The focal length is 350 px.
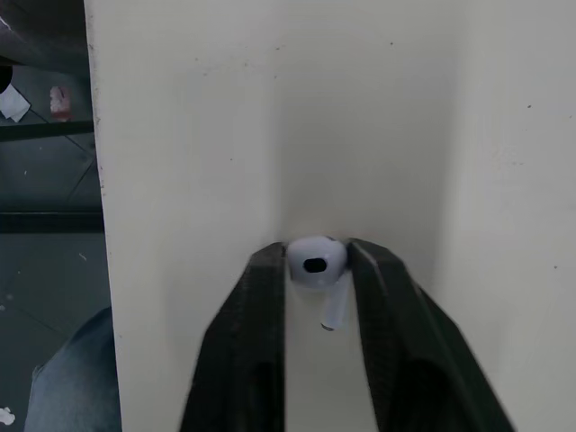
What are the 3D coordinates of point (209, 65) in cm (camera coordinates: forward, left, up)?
(8.7, 2.0, 3.8)

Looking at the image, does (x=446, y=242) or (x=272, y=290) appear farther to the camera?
(x=446, y=242)

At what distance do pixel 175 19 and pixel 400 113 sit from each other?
0.060 metres

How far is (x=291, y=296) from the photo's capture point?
9.9cm

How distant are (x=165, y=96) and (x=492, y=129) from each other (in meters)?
0.086

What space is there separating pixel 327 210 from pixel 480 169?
4.3 centimetres

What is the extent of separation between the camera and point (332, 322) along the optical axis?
0.102m

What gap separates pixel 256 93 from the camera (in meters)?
0.089

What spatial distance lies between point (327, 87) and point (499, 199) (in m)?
0.058

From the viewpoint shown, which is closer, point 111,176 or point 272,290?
point 272,290

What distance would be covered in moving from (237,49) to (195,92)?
0.015 m

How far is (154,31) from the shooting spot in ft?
0.277

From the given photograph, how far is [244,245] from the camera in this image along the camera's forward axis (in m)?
0.100

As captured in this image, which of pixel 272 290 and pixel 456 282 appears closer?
pixel 272 290

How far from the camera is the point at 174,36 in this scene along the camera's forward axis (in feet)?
0.278

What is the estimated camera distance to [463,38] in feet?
0.279

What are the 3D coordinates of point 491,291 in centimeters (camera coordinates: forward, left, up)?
(10.5, -6.1, -2.2)

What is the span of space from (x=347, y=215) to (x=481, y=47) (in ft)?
0.176

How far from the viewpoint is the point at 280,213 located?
98mm

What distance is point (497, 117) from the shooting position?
9.1 cm

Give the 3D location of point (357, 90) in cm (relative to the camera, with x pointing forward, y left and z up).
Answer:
(8.9, -1.7, 3.2)
